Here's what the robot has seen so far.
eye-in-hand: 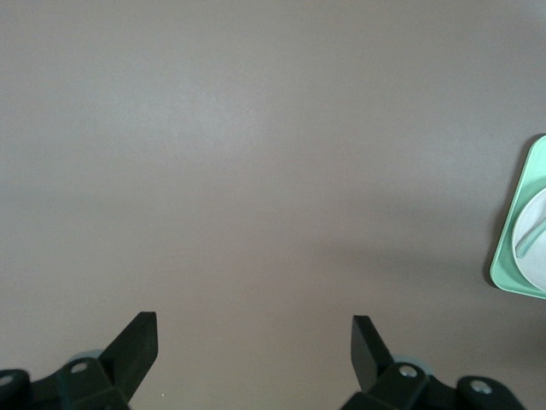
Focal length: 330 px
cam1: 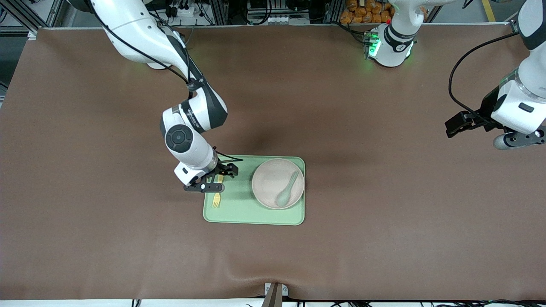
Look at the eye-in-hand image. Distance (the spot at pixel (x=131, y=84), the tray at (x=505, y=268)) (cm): 70.3
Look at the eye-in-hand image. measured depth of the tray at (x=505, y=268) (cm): 55.4
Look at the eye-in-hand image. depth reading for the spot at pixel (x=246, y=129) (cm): 55.2
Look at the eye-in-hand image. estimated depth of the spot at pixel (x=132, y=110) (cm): 55.8
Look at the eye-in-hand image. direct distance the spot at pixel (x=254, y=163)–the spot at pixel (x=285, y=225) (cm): 11.8
